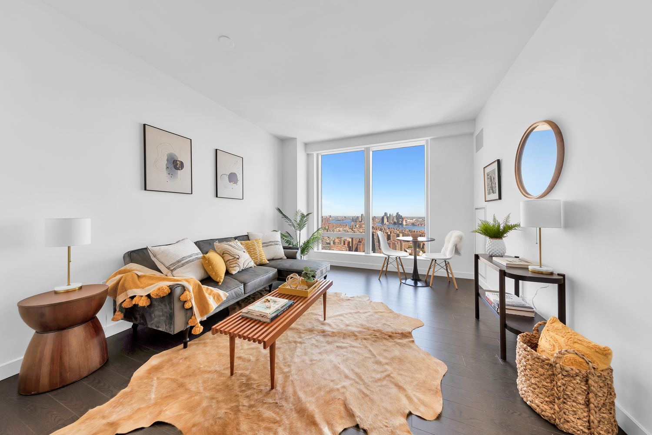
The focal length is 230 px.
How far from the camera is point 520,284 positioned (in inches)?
98.3

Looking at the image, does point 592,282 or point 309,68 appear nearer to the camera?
point 592,282

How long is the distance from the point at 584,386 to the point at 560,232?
1111mm

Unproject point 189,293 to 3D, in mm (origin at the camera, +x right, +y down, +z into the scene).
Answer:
(-1146, 642, 1948)

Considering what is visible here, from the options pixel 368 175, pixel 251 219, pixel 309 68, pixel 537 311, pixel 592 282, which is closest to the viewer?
pixel 592 282

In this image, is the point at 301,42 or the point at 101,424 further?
the point at 301,42

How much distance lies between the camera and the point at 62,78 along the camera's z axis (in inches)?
77.7

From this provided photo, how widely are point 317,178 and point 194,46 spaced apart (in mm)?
3612

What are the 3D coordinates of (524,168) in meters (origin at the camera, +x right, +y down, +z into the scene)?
(2.01, -0.49, 2.34)

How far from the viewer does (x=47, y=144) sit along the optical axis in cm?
189

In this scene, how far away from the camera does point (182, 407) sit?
1393mm

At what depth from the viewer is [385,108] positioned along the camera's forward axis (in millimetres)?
3699

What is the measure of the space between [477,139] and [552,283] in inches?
117

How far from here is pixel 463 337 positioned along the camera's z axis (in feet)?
7.27

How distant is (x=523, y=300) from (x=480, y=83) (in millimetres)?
2655

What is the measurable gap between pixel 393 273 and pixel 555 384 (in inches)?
130

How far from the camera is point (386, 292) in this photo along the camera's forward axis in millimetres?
3463

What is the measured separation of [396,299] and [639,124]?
8.66 ft

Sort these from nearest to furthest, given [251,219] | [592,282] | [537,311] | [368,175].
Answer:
[592,282]
[537,311]
[251,219]
[368,175]

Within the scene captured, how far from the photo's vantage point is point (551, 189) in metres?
1.92

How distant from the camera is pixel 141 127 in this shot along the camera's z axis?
257 centimetres

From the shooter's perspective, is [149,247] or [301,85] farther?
[301,85]

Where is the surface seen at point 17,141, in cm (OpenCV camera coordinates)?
(-232, -57, 174)
